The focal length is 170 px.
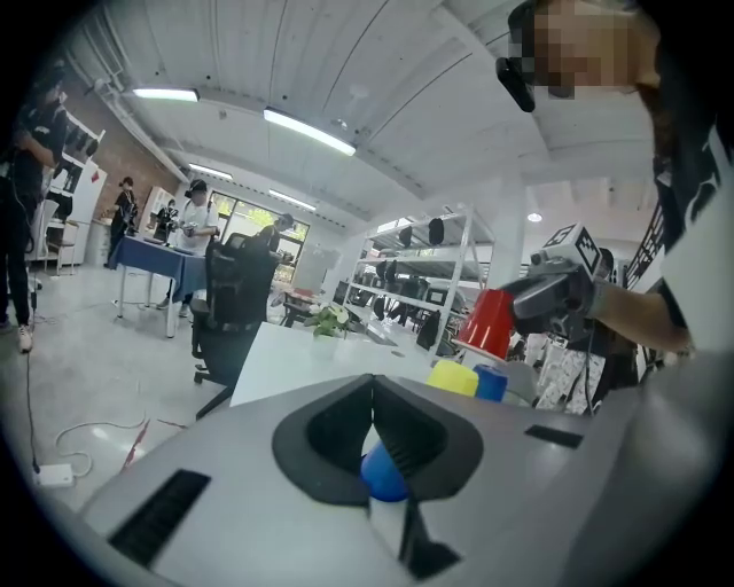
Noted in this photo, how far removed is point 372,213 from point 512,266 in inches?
138.89

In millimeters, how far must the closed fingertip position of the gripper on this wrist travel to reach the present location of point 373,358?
477

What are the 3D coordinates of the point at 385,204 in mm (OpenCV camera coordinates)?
(355, -1904, 3520)

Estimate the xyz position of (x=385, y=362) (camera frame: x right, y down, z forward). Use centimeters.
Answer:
(5.4, 23.5, 55.0)

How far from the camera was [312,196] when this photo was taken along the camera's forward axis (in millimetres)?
3509

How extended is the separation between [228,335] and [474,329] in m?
1.309

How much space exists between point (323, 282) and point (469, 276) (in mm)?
4284

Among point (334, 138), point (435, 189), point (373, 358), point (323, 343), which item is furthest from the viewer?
point (435, 189)

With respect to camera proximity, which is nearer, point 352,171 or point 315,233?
point 352,171

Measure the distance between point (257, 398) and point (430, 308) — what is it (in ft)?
4.467

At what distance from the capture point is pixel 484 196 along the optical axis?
2.049 m

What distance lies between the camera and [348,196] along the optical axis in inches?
141.89

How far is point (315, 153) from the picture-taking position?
232.2 cm

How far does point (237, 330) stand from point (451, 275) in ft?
6.852

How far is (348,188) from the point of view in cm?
326.0

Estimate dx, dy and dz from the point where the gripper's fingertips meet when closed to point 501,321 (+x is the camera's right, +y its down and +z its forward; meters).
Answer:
(0.138, -0.021, 0.053)

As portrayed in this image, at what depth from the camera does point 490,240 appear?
5.110ft

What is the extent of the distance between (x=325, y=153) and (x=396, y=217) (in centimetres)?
177.0

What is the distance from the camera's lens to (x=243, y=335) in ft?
3.397

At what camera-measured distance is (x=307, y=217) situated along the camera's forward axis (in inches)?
186.76

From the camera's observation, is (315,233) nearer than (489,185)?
No

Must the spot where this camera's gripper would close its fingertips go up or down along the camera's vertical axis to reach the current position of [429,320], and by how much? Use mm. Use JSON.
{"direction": "down", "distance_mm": 167}

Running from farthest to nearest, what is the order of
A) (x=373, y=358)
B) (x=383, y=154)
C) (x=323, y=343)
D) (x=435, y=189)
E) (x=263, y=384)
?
(x=435, y=189), (x=383, y=154), (x=373, y=358), (x=323, y=343), (x=263, y=384)

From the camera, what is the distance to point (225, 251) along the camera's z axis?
91.5 cm

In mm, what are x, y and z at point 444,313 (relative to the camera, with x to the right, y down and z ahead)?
(576, 165, 1269)

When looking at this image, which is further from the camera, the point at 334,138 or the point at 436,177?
the point at 436,177

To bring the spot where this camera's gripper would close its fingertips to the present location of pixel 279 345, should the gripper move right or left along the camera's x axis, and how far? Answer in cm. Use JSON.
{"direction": "left", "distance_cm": 24.5}
